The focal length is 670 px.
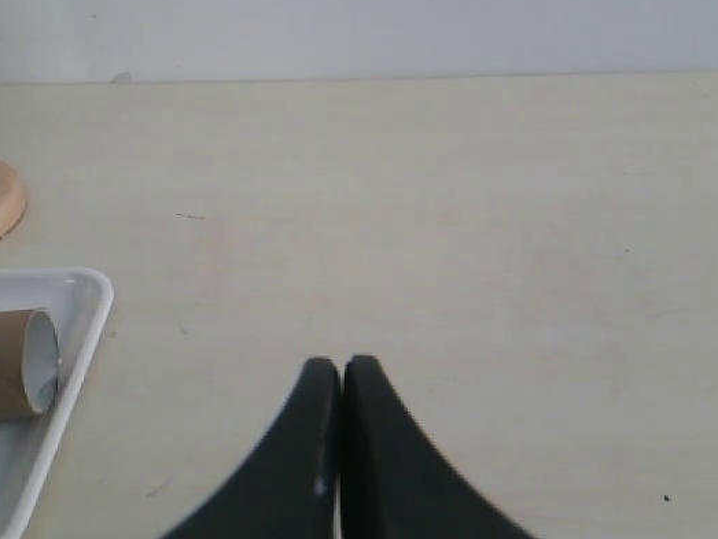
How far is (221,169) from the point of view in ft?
1.740

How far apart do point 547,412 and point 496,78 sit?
1.363 ft

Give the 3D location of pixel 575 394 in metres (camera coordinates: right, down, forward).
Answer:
(0.109, 0.063, 0.350)

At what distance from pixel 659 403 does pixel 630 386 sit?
16mm

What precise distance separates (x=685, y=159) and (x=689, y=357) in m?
0.226

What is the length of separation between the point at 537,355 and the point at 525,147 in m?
0.237

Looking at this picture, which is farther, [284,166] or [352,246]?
[284,166]

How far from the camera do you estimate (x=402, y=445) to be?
8.8 cm

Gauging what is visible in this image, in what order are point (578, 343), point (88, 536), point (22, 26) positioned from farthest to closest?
point (22, 26), point (578, 343), point (88, 536)

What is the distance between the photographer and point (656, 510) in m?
0.300

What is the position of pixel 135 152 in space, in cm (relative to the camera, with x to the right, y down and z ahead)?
(-18.5, -9.7, 55.4)

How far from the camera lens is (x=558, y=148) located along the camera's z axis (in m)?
0.550

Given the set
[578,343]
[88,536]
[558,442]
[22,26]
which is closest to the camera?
[88,536]

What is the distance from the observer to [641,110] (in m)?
0.602

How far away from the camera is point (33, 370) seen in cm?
32.7

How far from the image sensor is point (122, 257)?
0.443m

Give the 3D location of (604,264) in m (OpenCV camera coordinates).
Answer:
(0.155, -0.004, 0.432)

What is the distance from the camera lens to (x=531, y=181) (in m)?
0.511

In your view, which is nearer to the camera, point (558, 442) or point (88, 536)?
point (88, 536)

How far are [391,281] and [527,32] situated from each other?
0.349 m

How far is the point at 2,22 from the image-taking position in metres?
0.620

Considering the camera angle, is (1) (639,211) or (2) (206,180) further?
(2) (206,180)

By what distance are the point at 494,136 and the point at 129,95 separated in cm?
34.8
